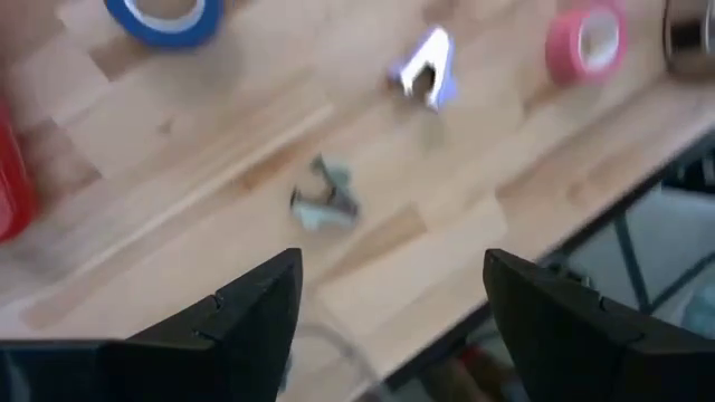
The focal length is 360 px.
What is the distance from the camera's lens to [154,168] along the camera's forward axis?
0.236m

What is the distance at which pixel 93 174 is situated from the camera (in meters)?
0.226

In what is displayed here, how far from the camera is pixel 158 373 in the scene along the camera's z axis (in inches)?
1.60

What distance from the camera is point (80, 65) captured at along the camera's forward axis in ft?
0.691

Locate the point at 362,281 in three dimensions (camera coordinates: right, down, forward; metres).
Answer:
(0.002, 0.066, 0.305)

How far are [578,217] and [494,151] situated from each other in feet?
0.429

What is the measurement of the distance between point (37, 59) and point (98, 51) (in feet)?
0.102

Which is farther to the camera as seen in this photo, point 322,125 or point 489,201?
point 489,201

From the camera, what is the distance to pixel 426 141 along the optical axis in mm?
292

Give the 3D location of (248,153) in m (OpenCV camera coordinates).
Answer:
(-0.078, -0.035, 0.252)

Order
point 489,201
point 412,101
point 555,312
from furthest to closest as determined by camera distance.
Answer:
point 489,201
point 412,101
point 555,312

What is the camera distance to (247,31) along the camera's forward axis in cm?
23.3

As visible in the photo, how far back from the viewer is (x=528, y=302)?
8.0cm

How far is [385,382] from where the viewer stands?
13.34 inches

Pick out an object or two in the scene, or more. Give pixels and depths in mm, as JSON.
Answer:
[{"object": "greenish staple remover", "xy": [324, 203], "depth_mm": 267}]

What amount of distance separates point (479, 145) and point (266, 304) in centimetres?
27.3

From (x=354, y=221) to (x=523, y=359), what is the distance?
0.210 meters

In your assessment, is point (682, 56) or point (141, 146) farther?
point (682, 56)
